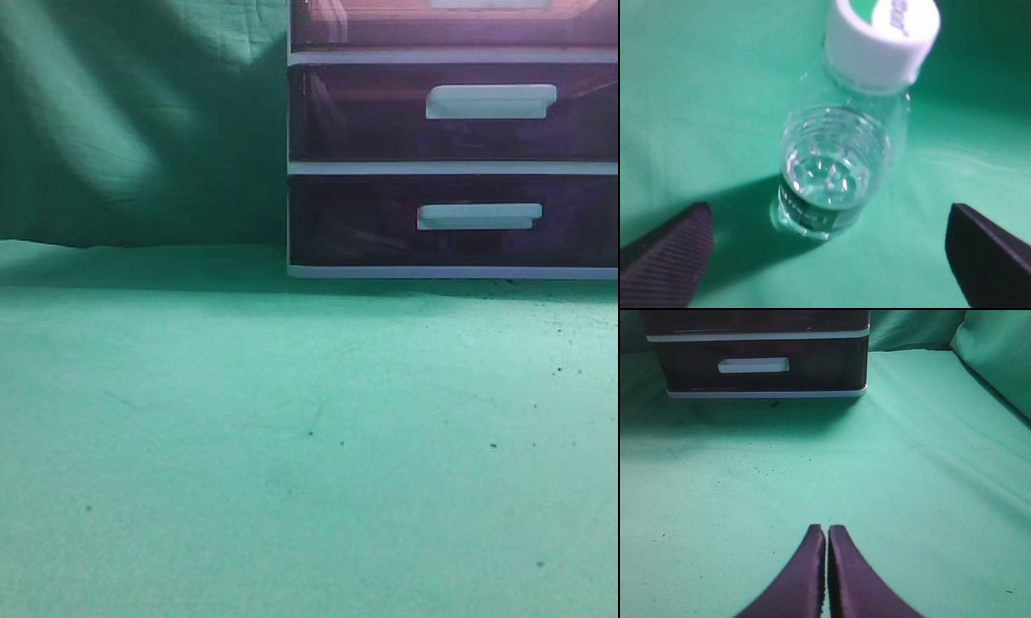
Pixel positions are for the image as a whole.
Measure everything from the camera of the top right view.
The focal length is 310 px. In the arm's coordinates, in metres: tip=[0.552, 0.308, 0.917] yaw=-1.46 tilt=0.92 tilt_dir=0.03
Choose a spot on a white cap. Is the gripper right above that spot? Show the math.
White cap: pixel (882, 38)
Going straight down, the gripper lands at: (810, 281)
Error right in the image ≈ 0.005 m
Error up in the image ≈ 0.036 m
Image right, in the arm's axes = (cos(yaw), sin(yaw)) = (cos(-1.46), sin(-1.46)) = (0.111, -0.994)
Image up, in the arm's axes = (-sin(yaw), cos(yaw)) = (0.994, 0.111)
Move = error right · image right + error up · image up = 0.005 · (0.111, -0.994) + 0.036 · (0.994, 0.111) = (0.036, -0.001) m
Goal = tip + move = (0.552, 0.308) + (0.036, -0.001) = (0.588, 0.307) m
Length of the move = √(0.036² + (-0.001)²) = 0.036 m
Lined up (within 0.02 m)? 0.036 ≥ 0.02, so no
